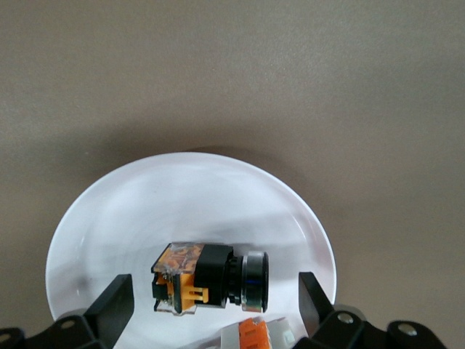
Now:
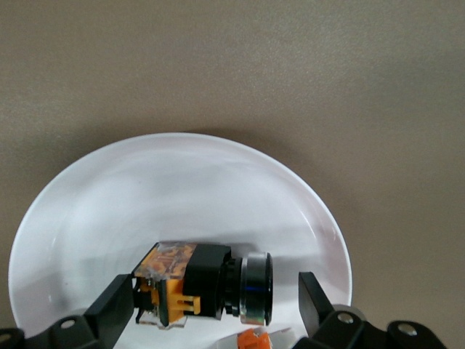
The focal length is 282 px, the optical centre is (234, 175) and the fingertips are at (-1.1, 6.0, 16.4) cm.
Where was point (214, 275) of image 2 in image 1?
[219, 271]
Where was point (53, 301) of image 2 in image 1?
[80, 294]
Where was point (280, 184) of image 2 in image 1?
[276, 194]
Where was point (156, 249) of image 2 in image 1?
[169, 249]
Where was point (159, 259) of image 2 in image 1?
[172, 257]
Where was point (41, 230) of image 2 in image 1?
[71, 232]
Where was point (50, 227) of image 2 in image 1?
[79, 230]
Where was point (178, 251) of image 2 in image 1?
[188, 250]
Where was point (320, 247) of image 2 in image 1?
[310, 247]
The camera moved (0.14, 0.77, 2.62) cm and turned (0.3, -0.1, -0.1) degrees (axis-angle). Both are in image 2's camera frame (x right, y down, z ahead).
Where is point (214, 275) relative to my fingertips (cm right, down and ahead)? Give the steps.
Same point in image 1: (219, 271)
Lens distortion: small
With the camera's turn undone = (219, 271) rotated by (-0.3, 0.1, 0.1) degrees = (219, 273)
Shift in x = 219 - 214 = 5 px, too small to triangulate
Depth by eye ≈ 13.2 cm
Right of the camera = (x - centre x) × depth / focal length = (214 - 234) × 13.2 / 282 = -0.9 cm
Down from the camera = (y - centre y) × depth / focal length = (275 - 175) × 13.2 / 282 = 4.7 cm
From the fingertips = (right, down, depth) - fingertips = (-0.9, 4.7, 13.2) - (-1.1, 6.0, 16.4) = (0.2, -1.3, -3.2) cm
Is that point where the fingertips would close? maybe
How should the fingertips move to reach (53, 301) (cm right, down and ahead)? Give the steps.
Same point in image 1: (80, 294)
Lens distortion: small
With the camera's turn undone = (80, 294) rotated by (-0.3, 0.1, 0.1) degrees = (80, 295)
Shift in x = 80 - 53 = 27 px
Pixels from centre = 80 - 234 = -154 px
Depth = (focal length × move right - pixels from centre × move ahead) / shift = (282 × 0.14 - (-154) × 2.62) / 27 = (39.48 - (-403.48)) / 27 = 442.96 / 27 = 16.4 cm
Right of the camera = (x - centre x) × depth / focal length = (53 - 234) × 16.4 / 282 = -10.5 cm
Down from the camera = (y - centre y) × depth / focal length = (301 - 175) × 16.4 / 282 = 7.3 cm
From the fingertips = (right, down, depth) - fingertips = (-10.5, 7.3, 16.4) - (-1.1, 6.0, 16.4) = (-9.4, 1.3, 0.0) cm
Is that point where the fingertips would close? no
